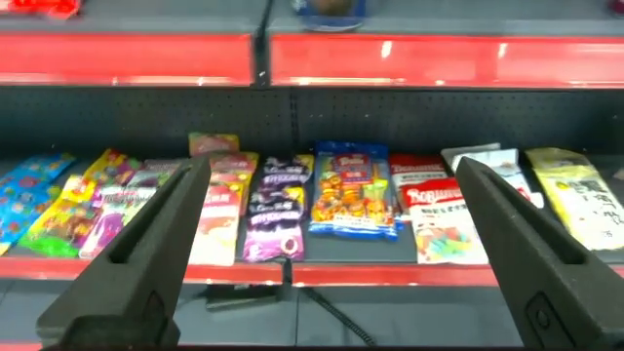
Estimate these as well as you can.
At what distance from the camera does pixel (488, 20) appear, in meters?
Looks like 0.262 m.
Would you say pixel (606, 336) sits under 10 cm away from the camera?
yes
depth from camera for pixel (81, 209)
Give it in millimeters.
Estimated at 639 mm.
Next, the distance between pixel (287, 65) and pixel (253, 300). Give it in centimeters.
Straight line: 76.0 cm.
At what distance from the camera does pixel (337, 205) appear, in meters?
Its depth is about 0.617 m.
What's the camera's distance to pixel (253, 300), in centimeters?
That's 88.7 cm.
